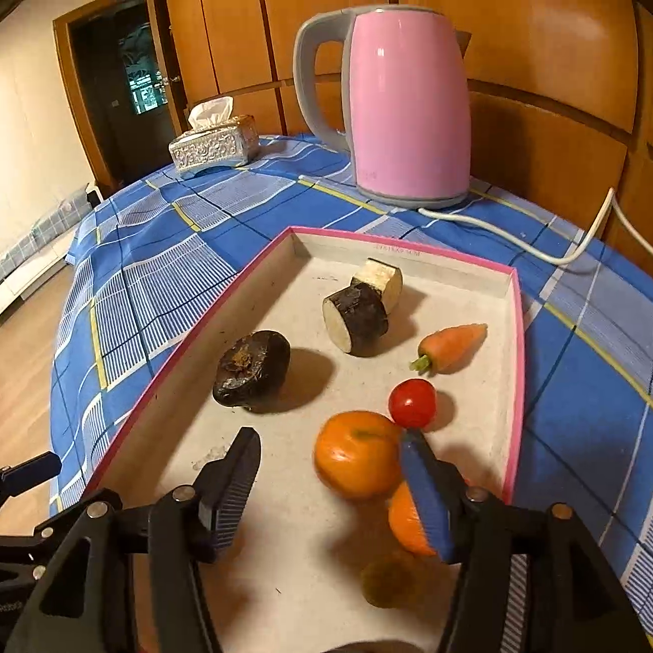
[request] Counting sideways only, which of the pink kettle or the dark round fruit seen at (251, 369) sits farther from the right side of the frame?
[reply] the dark round fruit
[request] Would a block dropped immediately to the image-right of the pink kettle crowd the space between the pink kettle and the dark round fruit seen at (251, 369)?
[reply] no
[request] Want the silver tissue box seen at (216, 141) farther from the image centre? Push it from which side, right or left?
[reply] right
